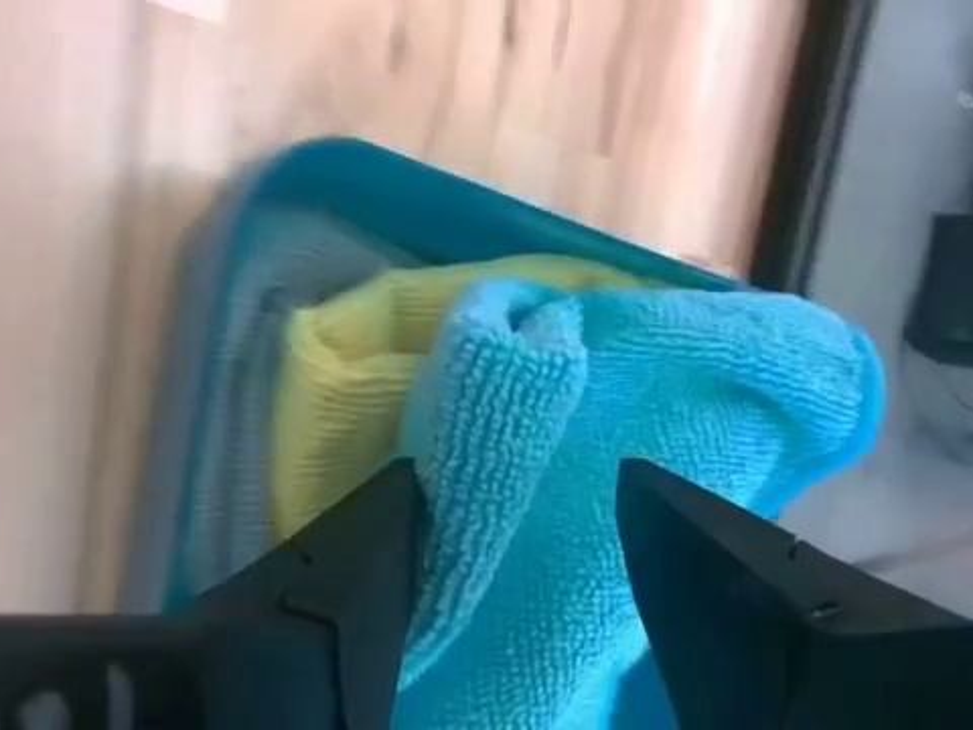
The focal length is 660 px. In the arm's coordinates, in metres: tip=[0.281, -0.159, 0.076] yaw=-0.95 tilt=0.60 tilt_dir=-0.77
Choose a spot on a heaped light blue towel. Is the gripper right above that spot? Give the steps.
Heaped light blue towel: pixel (619, 424)
Where the gripper would land: (310, 364)
Gap right in the image ≈ 0.020 m
Gap up in the image ≈ 0.006 m, ignoring height (the point only appears below the landing spot because of the viewpoint)
Image right, in the arm's axes = (cos(yaw), sin(yaw)) = (cos(-0.95), sin(-0.95)) = (0.582, -0.813)
Image up, in the arm's axes = (-sin(yaw), cos(yaw)) = (0.813, 0.582)
Move = gap right · image right + gap up · image up = 0.020 · (0.582, -0.813) + 0.006 · (0.813, 0.582) = (0.017, -0.013) m
Target = tip + move = (0.281, -0.159) + (0.017, -0.013) = (0.298, -0.172) m
Distance to move = √(0.017² + (-0.013)²) = 0.021 m
Lined up (within 0.02 m)? 0.021 ≥ 0.02, so no
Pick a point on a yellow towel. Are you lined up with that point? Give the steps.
Yellow towel: pixel (345, 355)
Where the gripper would land: (310, 364)
Gap right in the image ≈ -0.021 m, ignoring height (the point only appears right of the landing spot because of the viewpoint)
Gap up in the image ≈ 0.020 m
Image right, in the arm's axes = (cos(yaw), sin(yaw)) = (cos(-0.95), sin(-0.95)) = (0.582, -0.813)
Image up, in the arm's axes = (-sin(yaw), cos(yaw)) = (0.813, 0.582)
Move = gap right · image right + gap up · image up = -0.021 · (0.582, -0.813) + 0.020 · (0.813, 0.582) = (0.004, 0.029) m
Target = tip + move = (0.281, -0.159) + (0.004, 0.029) = (0.285, -0.130) m
Distance to move = √(0.004² + 0.029²) = 0.029 m
Lined up (within 0.02 m)? 0.029 ≥ 0.02, so no
